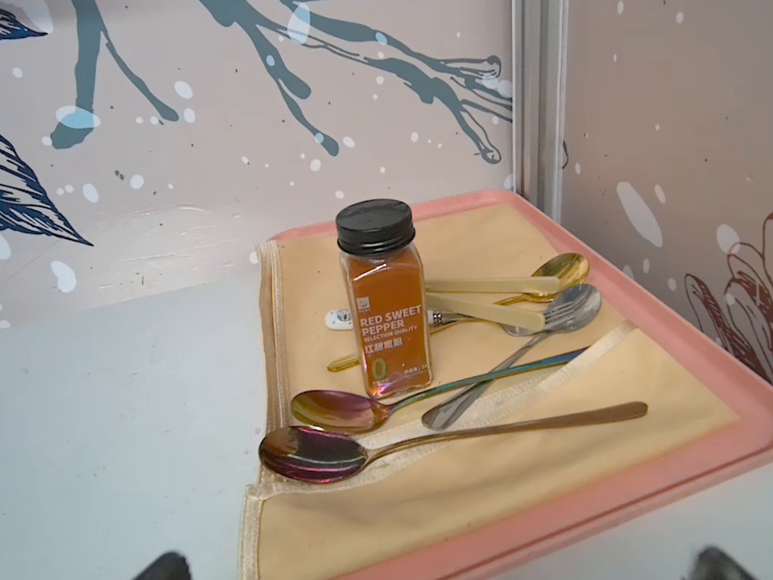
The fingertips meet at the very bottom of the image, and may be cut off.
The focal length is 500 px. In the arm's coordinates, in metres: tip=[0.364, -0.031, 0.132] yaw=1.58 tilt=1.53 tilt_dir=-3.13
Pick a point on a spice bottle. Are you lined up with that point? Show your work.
Spice bottle: at (386, 303)
Where the gripper would land, going straight down: below the image
Offset right in the image ≈ -0.032 m
Offset up in the image ≈ 0.182 m
Image right, in the arm's axes = (cos(yaw), sin(yaw)) = (cos(1.58), sin(1.58)) = (-0.009, 1.000)
Image up, in the arm's axes = (-sin(yaw), cos(yaw)) = (-1.000, -0.009)
Move = offset right × image right + offset up × image up = -0.032 × (-0.009, 1.000) + 0.182 × (-1.000, -0.009) = (-0.182, -0.034) m
Goal = tip + move = (0.364, -0.031) + (-0.182, -0.034) = (0.182, -0.065) m
Length of the move = √((-0.182)² + (-0.034)²) = 0.185 m
Lined up (within 0.02 m)? 0.185 ≥ 0.02, so no
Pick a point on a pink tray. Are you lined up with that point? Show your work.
Pink tray: at (747, 443)
Where the gripper would land, going straight down: below the image
Offset right in the image ≈ 0.152 m
Offset up in the image ≈ 0.132 m
Image right, in the arm's axes = (cos(yaw), sin(yaw)) = (cos(1.58), sin(1.58)) = (-0.009, 1.000)
Image up, in the arm's axes = (-sin(yaw), cos(yaw)) = (-1.000, -0.009)
Move = offset right × image right + offset up × image up = 0.152 × (-0.009, 1.000) + 0.132 × (-1.000, -0.009) = (-0.133, 0.151) m
Goal = tip + move = (0.364, -0.031) + (-0.133, 0.151) = (0.231, 0.120) m
Length of the move = √((-0.133)² + 0.151²) = 0.201 m
Lined up (within 0.02 m)? 0.201 ≥ 0.02, so no
